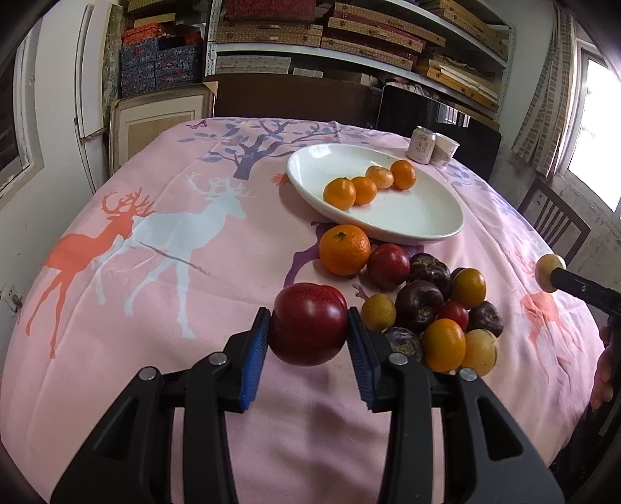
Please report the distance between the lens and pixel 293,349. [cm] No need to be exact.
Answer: ~10 centimetres
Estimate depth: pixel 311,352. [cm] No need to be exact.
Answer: ~10 centimetres
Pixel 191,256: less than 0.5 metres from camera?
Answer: Yep
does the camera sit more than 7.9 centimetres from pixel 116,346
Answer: Yep
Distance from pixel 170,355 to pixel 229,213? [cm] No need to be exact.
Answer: ~17 centimetres
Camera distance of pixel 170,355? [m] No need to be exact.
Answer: ~0.13 metres
